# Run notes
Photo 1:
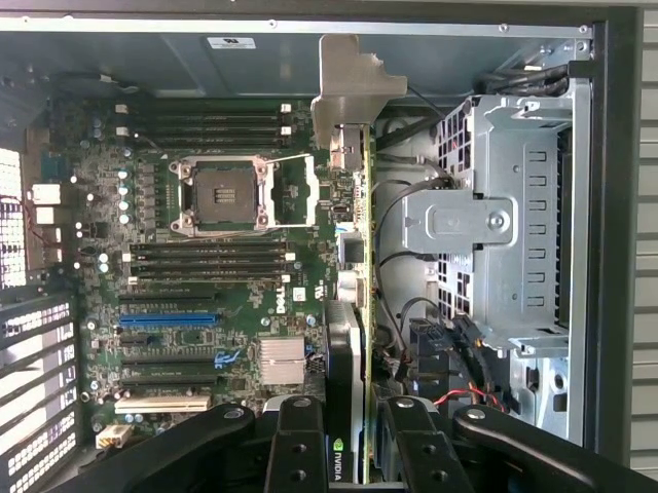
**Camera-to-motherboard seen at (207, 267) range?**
around 0.382 m

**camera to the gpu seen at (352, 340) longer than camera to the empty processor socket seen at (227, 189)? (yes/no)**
no

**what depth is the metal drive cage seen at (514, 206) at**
around 0.314 m

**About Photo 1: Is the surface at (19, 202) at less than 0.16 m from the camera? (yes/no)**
no

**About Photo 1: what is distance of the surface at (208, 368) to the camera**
around 0.390 m

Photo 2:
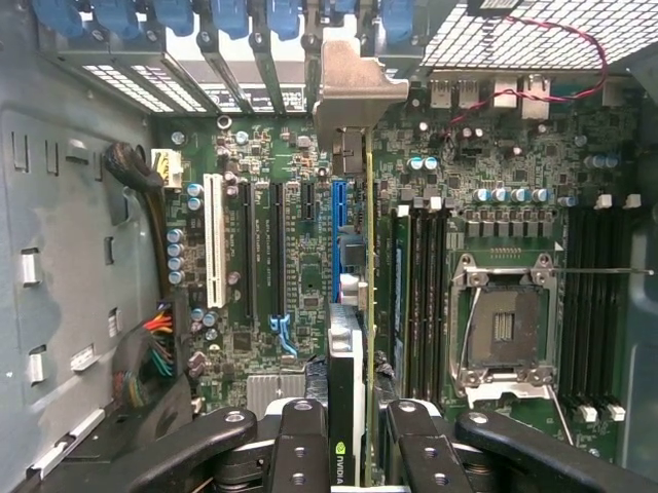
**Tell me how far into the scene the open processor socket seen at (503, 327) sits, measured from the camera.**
around 0.284 m

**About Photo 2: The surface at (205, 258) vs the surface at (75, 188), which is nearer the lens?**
the surface at (75, 188)

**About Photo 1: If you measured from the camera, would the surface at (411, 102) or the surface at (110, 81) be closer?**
the surface at (110, 81)

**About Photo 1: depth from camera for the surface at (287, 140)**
around 0.378 m

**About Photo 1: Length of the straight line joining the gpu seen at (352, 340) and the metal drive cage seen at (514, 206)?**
around 0.235 m

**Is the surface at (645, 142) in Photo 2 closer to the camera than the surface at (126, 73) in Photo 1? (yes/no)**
yes

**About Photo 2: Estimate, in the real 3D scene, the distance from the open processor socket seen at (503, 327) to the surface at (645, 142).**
around 0.156 m

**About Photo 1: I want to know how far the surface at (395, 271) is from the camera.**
around 0.403 m

